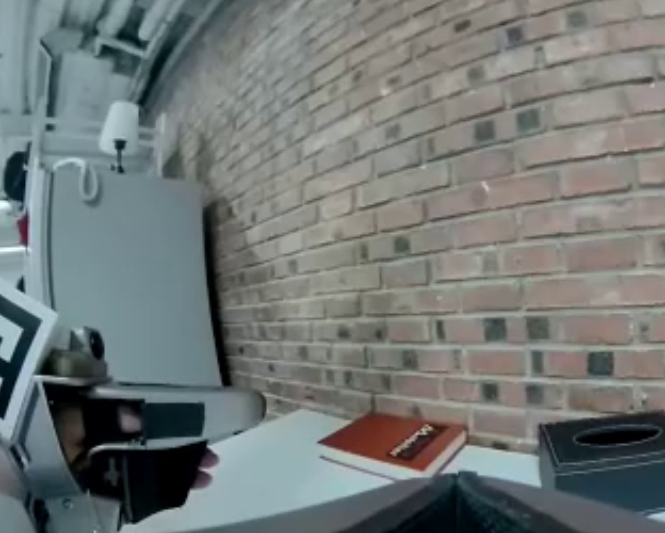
Input: Looking at this photo, is the surface at [258, 190] farther from the camera than the surface at [406, 150]? (yes/no)
Output: Yes
Input: what is distance of the surface at [661, 135] to the camera
(Unit: centimetres)
Output: 28.2
Input: Determine whether the surface at [205, 337] is located at a distance greater than 200 cm from the camera. (yes/no)
Output: No
